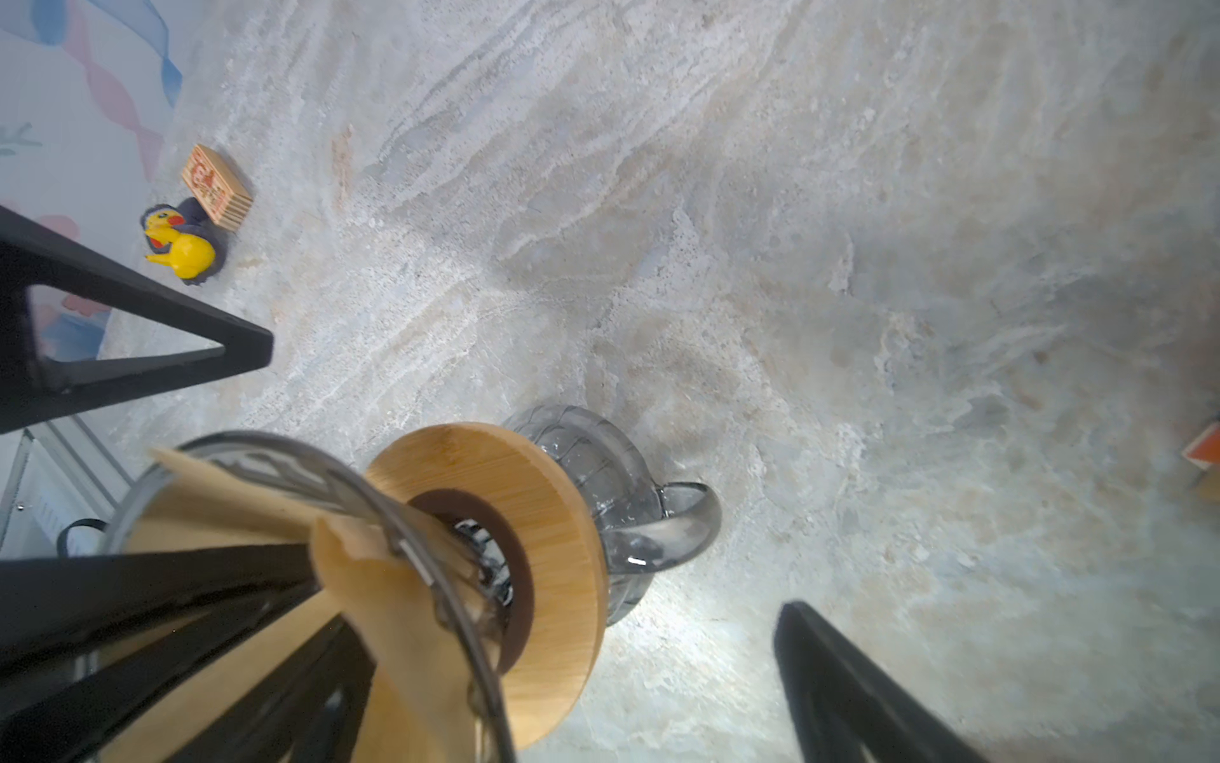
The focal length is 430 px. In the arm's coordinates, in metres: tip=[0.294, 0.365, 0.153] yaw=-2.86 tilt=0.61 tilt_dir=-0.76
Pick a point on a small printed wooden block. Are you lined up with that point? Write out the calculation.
Small printed wooden block: at (213, 184)
Spot straight below the gripper: (574, 623)
Error right in the picture ≈ -0.330 m
Error up in the picture ≈ 0.202 m
Picture right, in the arm's axes = (cos(yaw), sin(yaw)) = (cos(-2.86), sin(-2.86)) = (-0.961, -0.278)
Picture up, in the arm's axes = (-sin(yaw), cos(yaw)) = (0.278, -0.961)
Move = error right * picture right + error up * picture up = -0.330 * (-0.961, -0.278) + 0.202 * (0.278, -0.961) = (0.373, -0.102) m
New position = tip + move = (0.294, 0.365) + (0.373, -0.102) = (0.667, 0.263) m
Length of the move = sqrt(0.373^2 + (-0.102)^2) = 0.387 m
Lined up (within 0.02 m)? 0.387 >= 0.02, so no
